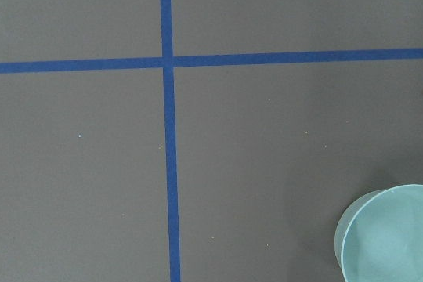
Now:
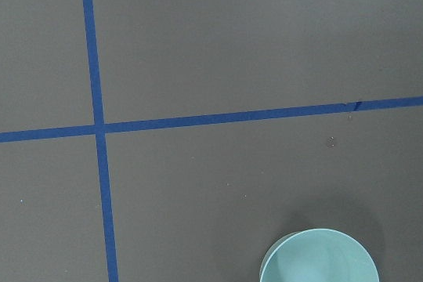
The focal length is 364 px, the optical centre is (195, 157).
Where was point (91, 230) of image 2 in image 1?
[153, 173]
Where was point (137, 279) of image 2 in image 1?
[199, 229]
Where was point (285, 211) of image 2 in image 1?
[369, 167]
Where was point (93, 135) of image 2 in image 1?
[160, 69]
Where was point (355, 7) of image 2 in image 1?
out of view
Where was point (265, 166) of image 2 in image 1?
[350, 114]
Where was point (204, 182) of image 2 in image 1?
[280, 128]
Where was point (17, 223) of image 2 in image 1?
[75, 160]
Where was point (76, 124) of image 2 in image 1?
[142, 55]
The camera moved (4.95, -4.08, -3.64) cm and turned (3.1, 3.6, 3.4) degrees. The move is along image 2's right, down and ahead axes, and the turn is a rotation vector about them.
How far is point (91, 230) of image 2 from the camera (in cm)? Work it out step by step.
Match in image 1: (153, 173)
Lens distortion: small
Corrected for the turn = (153, 173) rotated by (-3.1, -3.6, -3.4) degrees = (131, 196)
Disparity in x = 131 − 91 = 40 px
Pixels from centre = 131 − 195 = -64 px
Depth = (focal length × move right − pixels from centre × move ahead) / disparity = (364 × 4.95 − (-64) × (-3.64)) / 40 = (1801.8 − 232.96) / 40 = 1568.84 / 40 = 39.2 cm
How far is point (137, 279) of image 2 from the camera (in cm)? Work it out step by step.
Match in image 1: (199, 229)
Lens distortion: small
Corrected for the turn = (199, 229) rotated by (-3.1, -3.6, -3.4) degrees = (181, 250)
Disparity in x = 181 − 137 = 44 px
Pixels from centre = 181 − 195 = -14 px
Depth = (focal length × move right − pixels from centre × move ahead) / disparity = (364 × 4.95 − (-14) × (-3.64)) / 44 = (1801.8 − 50.96) / 44 = 1750.84 / 44 = 39.8 cm
